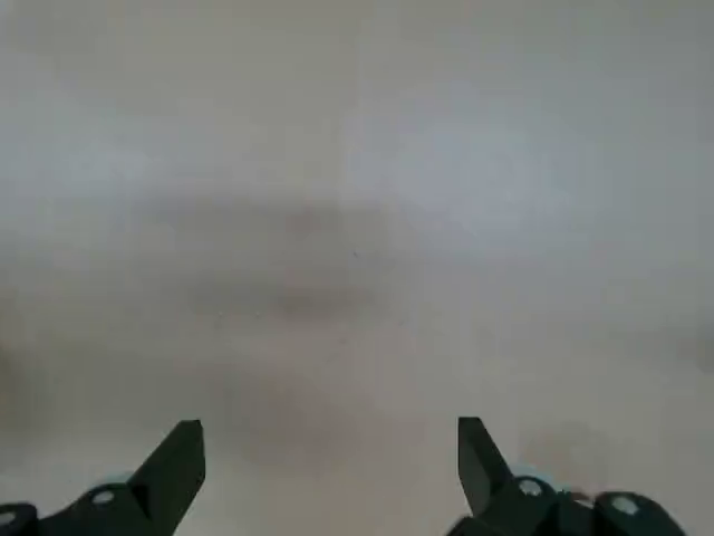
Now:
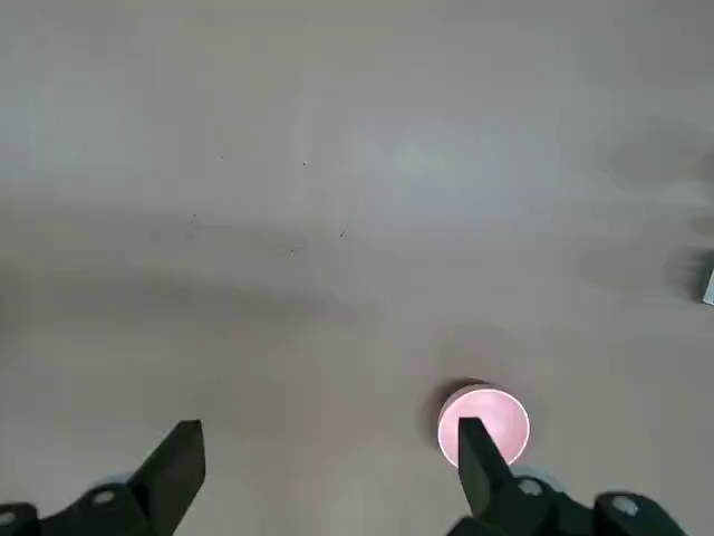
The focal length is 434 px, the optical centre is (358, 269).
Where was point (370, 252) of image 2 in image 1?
[431, 342]
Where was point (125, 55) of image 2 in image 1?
[146, 129]
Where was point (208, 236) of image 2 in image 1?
[242, 326]
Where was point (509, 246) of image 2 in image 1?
[604, 331]
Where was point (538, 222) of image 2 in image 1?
[642, 302]
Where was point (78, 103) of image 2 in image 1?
[99, 185]
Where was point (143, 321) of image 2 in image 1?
[175, 419]
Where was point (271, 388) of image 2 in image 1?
[319, 494]
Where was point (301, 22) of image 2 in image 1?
[342, 78]
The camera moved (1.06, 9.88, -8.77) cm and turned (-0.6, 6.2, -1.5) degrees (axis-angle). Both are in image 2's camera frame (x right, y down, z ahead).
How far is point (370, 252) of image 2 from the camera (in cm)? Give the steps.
Match in image 1: (431, 342)
Lens distortion: small
Corrected for the turn = (431, 342) rotated by (0.6, -6.2, 1.5) degrees = (381, 338)
Shift in y = 338 - 252 = 86 px
Pixels from centre = 338 - 269 = 69 px
Depth = (focal length * move down - pixels from centre * move ahead) / shift = (434 * 9.88 - 69 * (-8.77)) / 86 = (4287.92 - (-605.13)) / 86 = 4893.05 / 86 = 56.9 cm
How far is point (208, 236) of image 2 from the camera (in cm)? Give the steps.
Match in image 1: (242, 326)
Lens distortion: small
Corrected for the turn = (242, 326) rotated by (0.6, -6.2, 1.5) degrees = (189, 320)
Shift in y = 320 - 236 = 84 px
Pixels from centre = 320 - 269 = 51 px
Depth = (focal length * move down - pixels from centre * move ahead) / shift = (434 * 9.88 - 51 * (-8.77)) / 84 = (4287.92 - (-447.27)) / 84 = 4735.19 / 84 = 56.4 cm
